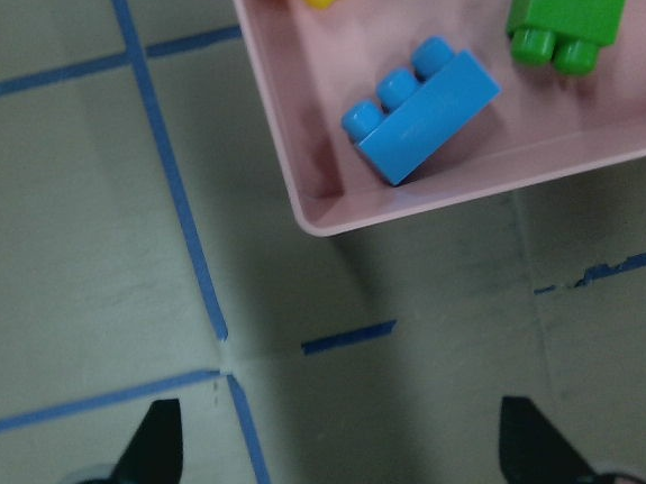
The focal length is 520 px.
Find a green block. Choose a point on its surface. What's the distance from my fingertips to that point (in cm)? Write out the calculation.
Where the fingertips would meet: at (343, 403), depth: about 16.0 cm
Green block: at (565, 15), depth: about 33.6 cm
Ahead = object depth - fingertip depth = 33.6 - 16.0 = 17.6 cm
Right of the fingertips: about 15.8 cm
Down from the fingertips: about -18.8 cm
Total distance = sqrt(ahead^2 + right^2 + down^2) = sqrt(17.6^2 + 15.8^2 + (-18.8)^2) = 30.2 cm
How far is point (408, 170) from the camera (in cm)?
34.5
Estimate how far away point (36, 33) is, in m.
0.355
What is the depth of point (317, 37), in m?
0.362
